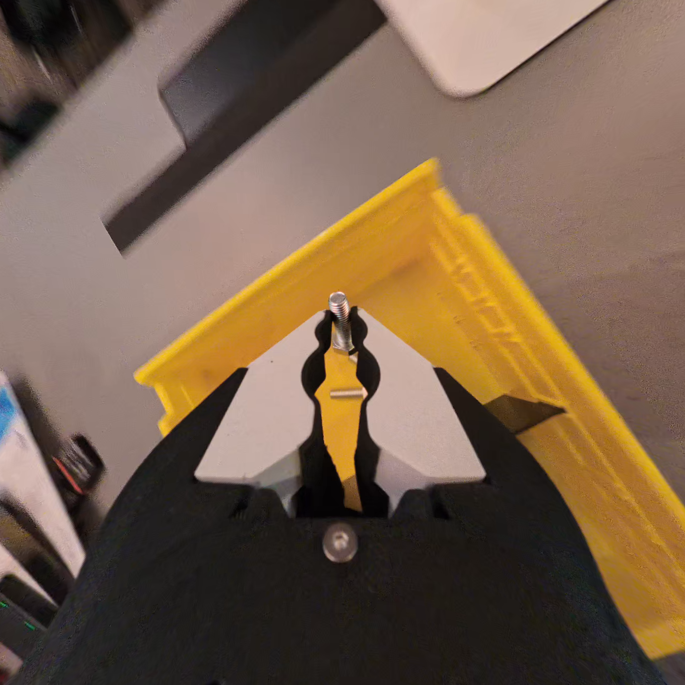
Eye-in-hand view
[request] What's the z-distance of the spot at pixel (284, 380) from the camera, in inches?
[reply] around 3.5 in
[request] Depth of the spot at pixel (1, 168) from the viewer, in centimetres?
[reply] around 133.3 cm
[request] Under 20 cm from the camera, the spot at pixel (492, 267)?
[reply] yes
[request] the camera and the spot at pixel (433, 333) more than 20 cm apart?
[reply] yes
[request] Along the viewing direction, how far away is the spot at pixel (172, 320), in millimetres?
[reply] around 302 mm
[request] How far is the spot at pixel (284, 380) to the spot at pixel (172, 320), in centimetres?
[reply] around 26.8 cm
